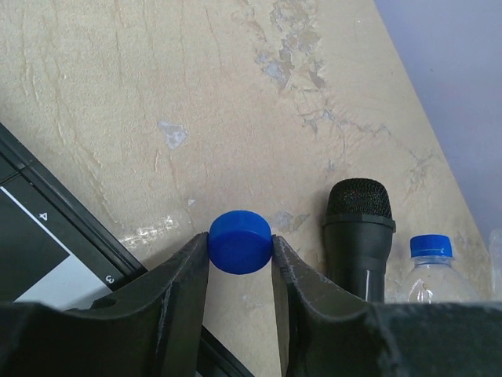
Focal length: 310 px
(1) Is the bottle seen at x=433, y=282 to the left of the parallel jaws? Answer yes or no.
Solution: no
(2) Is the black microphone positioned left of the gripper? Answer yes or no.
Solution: no
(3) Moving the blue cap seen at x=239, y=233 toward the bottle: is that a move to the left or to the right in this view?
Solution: right
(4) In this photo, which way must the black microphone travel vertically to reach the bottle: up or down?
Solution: down
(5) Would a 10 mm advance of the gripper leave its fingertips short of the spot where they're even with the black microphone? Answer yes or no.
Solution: yes
